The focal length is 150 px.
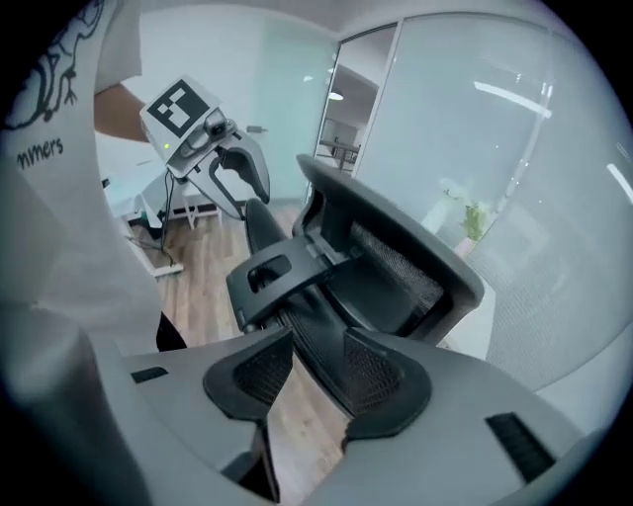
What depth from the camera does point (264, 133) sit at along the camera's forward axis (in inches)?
51.39

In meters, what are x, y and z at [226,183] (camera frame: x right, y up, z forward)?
(-1.049, 0.784, 1.474)

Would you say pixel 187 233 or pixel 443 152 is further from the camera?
pixel 187 233

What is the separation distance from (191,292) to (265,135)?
164.3 centimetres

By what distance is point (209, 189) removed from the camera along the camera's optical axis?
171 mm

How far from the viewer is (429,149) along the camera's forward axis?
665 mm

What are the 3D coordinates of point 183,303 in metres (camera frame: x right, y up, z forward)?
(-0.915, -0.360, 0.787)

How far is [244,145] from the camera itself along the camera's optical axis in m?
0.177

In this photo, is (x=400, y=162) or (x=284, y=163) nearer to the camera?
(x=400, y=162)

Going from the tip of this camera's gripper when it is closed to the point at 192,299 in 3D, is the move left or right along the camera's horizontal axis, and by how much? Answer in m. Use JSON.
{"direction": "left", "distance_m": 0.858}

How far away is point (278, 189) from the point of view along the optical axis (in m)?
1.835

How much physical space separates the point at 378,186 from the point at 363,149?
1.165 ft

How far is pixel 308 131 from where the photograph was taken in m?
1.472

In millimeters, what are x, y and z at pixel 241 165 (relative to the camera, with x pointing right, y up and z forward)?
(-125, 143, 213)

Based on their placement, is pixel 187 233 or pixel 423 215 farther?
pixel 187 233

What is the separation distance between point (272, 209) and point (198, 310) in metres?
1.400

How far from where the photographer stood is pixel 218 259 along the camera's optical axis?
1.126 m

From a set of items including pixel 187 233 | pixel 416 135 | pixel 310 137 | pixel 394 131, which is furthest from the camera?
pixel 310 137

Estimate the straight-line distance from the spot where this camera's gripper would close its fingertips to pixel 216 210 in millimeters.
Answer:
1958

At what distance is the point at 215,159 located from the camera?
16.7 centimetres

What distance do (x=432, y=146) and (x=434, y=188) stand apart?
255 mm

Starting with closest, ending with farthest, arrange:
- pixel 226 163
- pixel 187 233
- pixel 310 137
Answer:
1. pixel 226 163
2. pixel 187 233
3. pixel 310 137

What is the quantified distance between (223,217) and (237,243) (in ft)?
1.646

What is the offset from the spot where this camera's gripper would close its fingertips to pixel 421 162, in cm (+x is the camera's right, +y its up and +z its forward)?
(65.3, 60.4, 62.6)

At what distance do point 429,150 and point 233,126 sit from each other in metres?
1.033

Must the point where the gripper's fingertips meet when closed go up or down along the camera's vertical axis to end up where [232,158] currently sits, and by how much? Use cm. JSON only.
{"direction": "up", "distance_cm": 20.1}

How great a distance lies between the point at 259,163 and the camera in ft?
0.644
